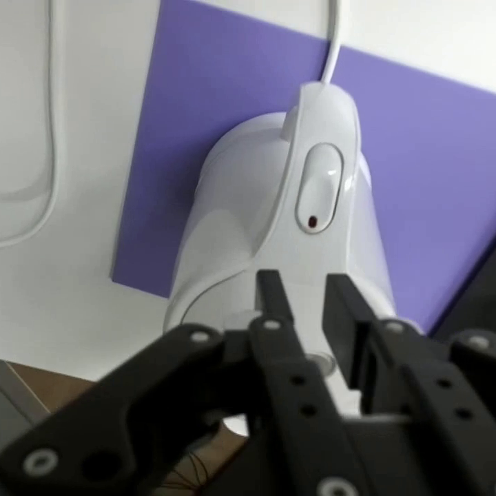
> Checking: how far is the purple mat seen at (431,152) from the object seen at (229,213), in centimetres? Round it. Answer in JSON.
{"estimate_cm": 19}
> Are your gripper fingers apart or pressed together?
They are apart.
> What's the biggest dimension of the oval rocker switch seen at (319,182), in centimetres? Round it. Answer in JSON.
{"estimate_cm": 4}
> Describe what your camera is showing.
Black gripper fingers are over a white corded appliance with an oval switch, which lies on a purple sheet on a white surface.
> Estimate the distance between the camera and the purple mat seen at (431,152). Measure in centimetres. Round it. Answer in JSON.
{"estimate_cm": 37}
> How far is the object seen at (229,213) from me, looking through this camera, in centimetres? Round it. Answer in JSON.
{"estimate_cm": 27}
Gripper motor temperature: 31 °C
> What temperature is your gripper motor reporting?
31 °C
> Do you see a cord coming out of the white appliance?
Yes, a white one.
